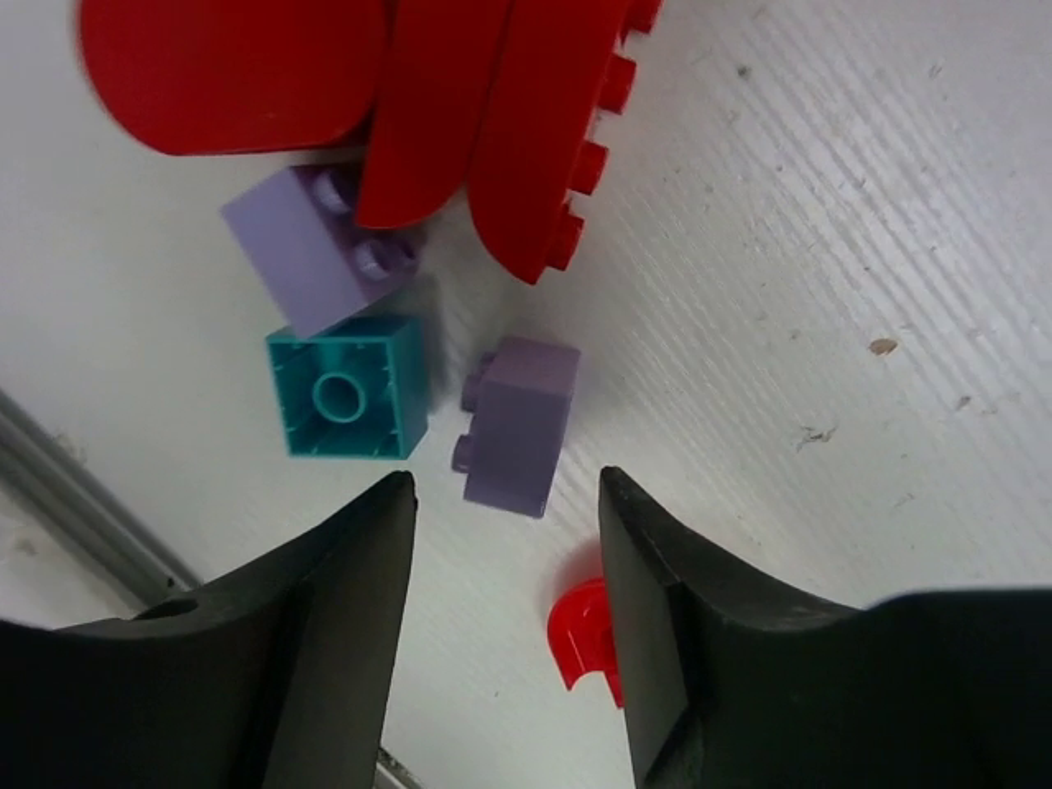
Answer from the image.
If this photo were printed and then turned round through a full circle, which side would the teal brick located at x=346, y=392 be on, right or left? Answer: left
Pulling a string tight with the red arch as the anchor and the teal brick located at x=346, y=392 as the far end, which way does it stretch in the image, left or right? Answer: left
